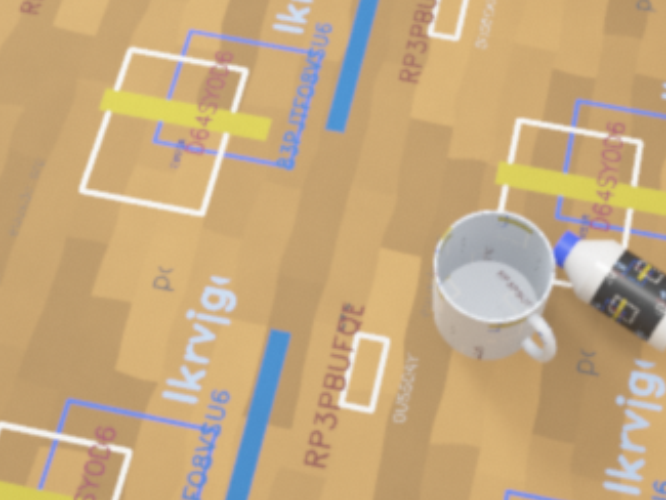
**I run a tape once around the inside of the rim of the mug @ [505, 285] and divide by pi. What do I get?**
0.09 m

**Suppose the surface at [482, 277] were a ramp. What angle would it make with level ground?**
0 degrees

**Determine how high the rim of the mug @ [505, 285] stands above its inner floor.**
0.10 m

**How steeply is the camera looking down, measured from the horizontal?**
66 degrees

